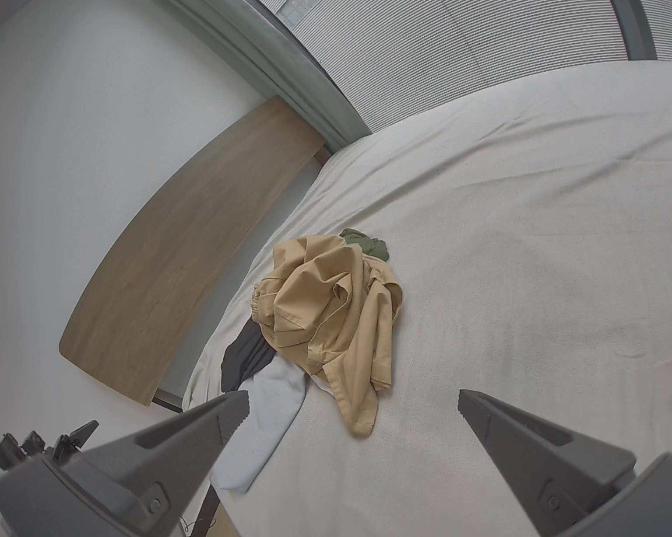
deeper object, point (x=516, y=130) vs point (x=159, y=363): point (x=159, y=363)
distance from point (x=230, y=290) to point (x=516, y=130) (cm): 107
sensor-to-point (x=216, y=165) distance (cm): 85
point (x=346, y=309) z-depth (cm): 32
measured distance point (x=436, y=457) to point (x=483, y=162) (cm): 51
point (x=216, y=165) → point (x=159, y=363) length (cm): 80
